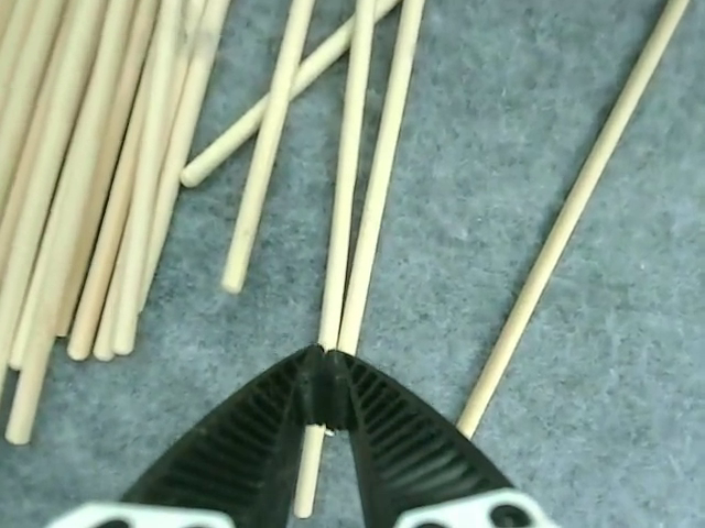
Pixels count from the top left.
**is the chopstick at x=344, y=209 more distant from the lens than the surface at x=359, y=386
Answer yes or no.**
yes

